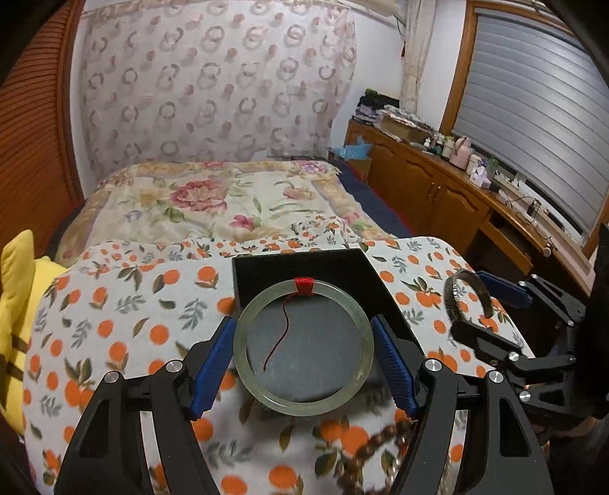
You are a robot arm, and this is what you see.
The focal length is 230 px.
Compared with point (290, 416), point (466, 132) is farther from the lens by 4 ft.
The distance between the lens and point (427, 210) is 5 ft.
Between point (230, 79) and point (427, 210), the distance is 6 ft.
The straight-line distance between point (404, 102) and point (466, 132) is 2 ft.
The distance between the lens and point (251, 199) is 3 ft.
The front-to-back separation from point (244, 273) back to point (404, 102) is 5 ft.
